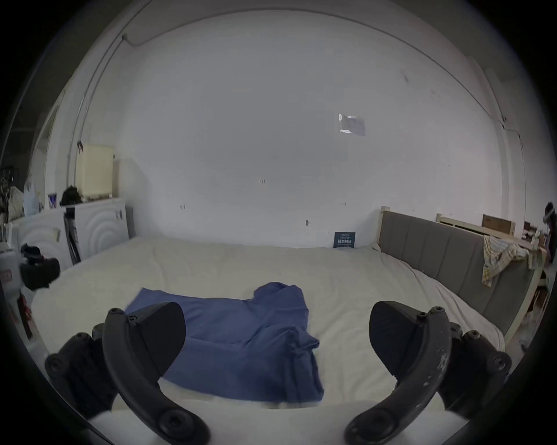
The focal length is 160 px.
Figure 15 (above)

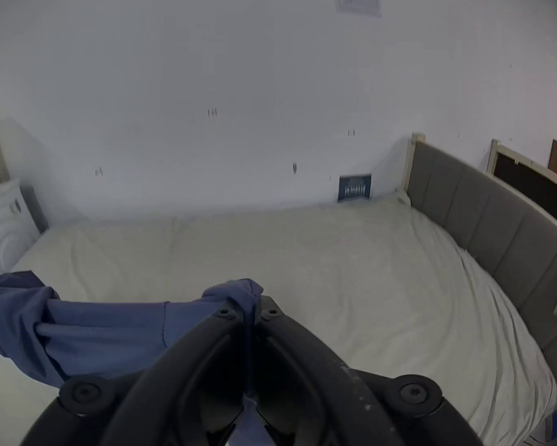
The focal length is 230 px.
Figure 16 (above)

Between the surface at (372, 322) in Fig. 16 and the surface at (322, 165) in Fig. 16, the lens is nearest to the surface at (372, 322) in Fig. 16.
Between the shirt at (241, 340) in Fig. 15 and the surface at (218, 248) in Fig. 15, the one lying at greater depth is the surface at (218, 248) in Fig. 15.
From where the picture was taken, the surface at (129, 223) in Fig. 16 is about 0.94 metres away.
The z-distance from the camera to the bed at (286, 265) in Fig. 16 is 0.73 metres.
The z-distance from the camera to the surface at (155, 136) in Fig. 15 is 1.04 metres.
